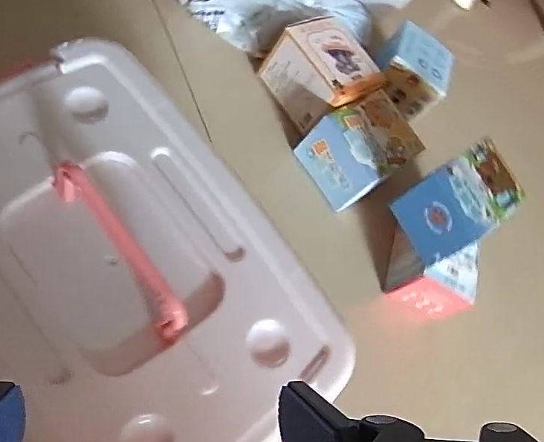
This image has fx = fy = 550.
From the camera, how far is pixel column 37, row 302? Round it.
Looks like 10 inches.

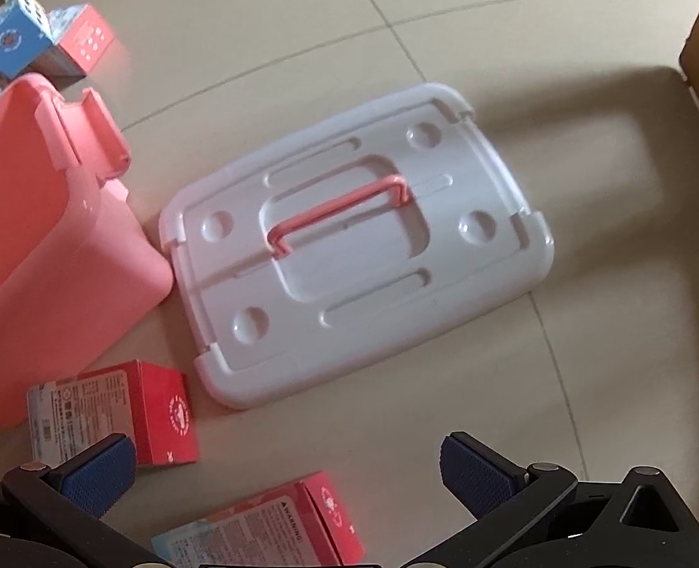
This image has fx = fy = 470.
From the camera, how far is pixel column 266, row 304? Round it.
Looks like 13 inches.

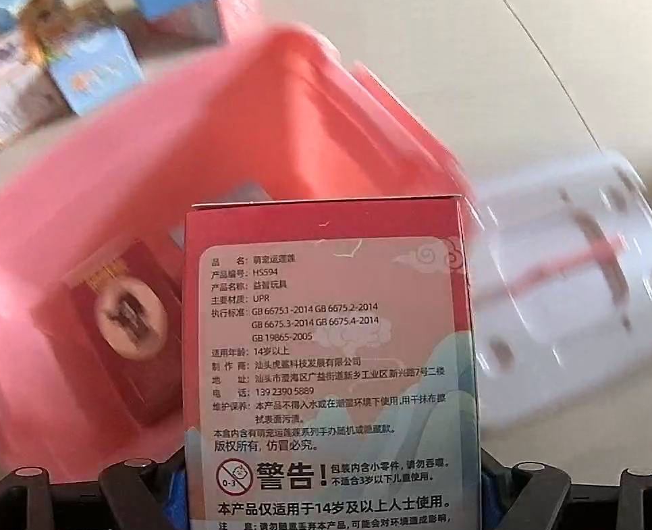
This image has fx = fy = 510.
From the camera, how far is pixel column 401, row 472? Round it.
Looks like 4 inches.

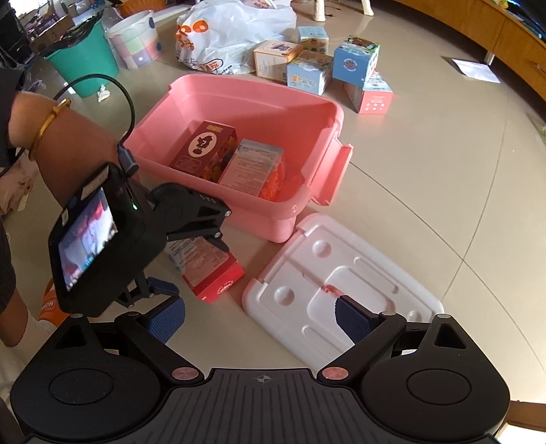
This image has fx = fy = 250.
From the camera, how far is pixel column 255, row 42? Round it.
Looks like 20 inches.

